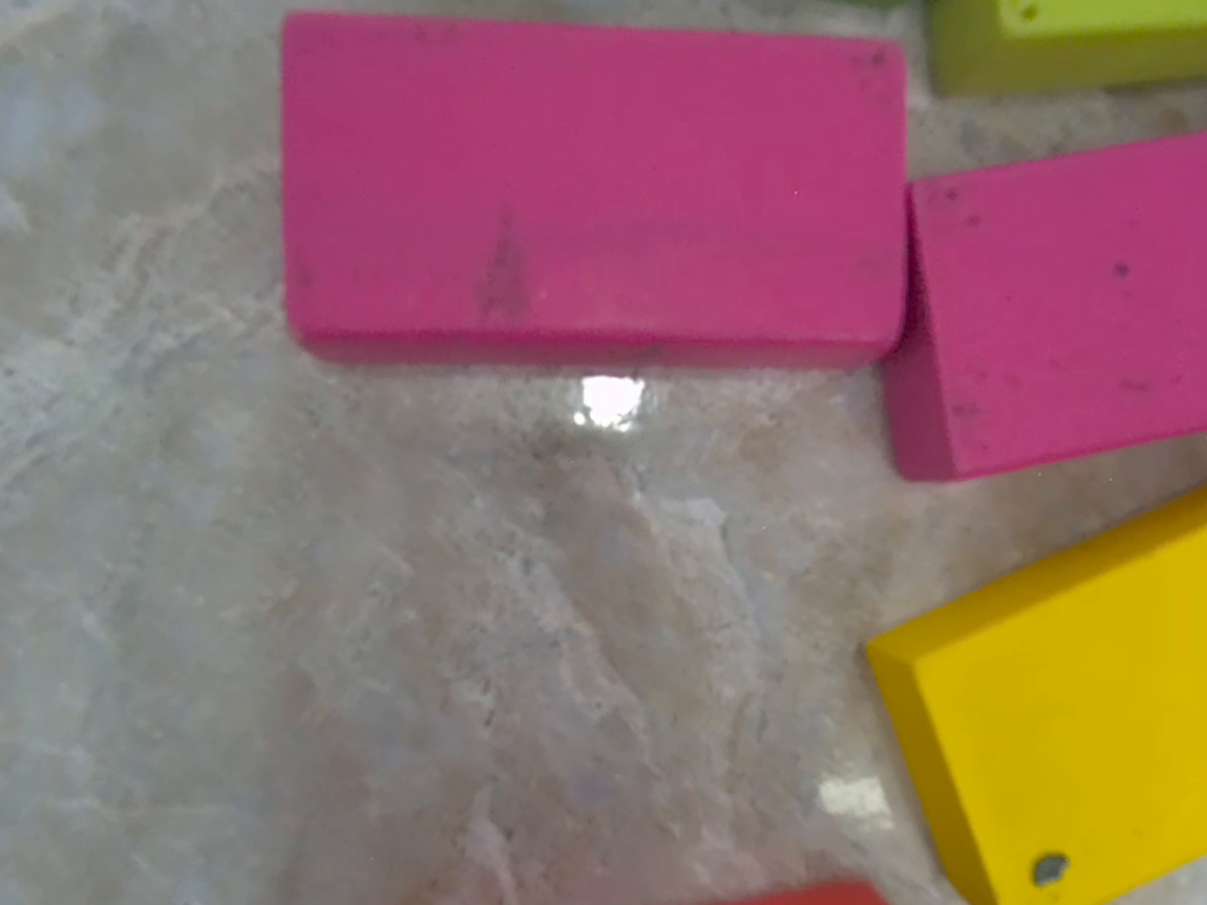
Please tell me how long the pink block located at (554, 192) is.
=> ~5.9 cm
